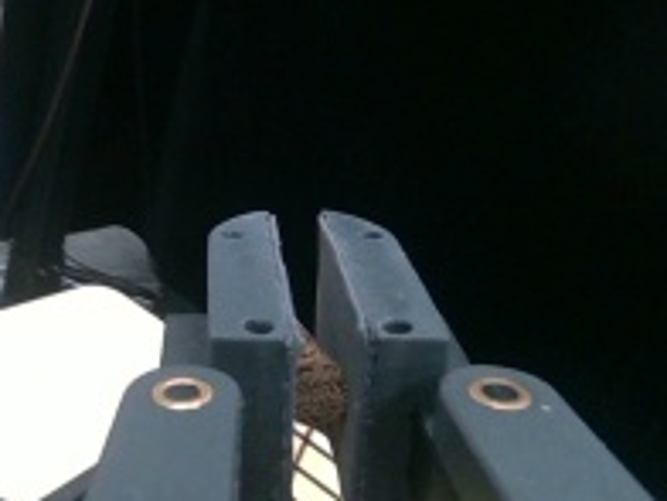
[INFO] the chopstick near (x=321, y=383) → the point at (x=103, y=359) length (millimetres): 471
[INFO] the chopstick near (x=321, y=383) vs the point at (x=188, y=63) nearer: chopstick near (x=321, y=383)
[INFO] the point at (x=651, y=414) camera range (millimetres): 1118
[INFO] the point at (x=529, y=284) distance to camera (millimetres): 1174
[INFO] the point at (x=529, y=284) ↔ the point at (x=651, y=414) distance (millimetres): 240
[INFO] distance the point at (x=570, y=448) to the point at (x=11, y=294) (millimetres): 1595
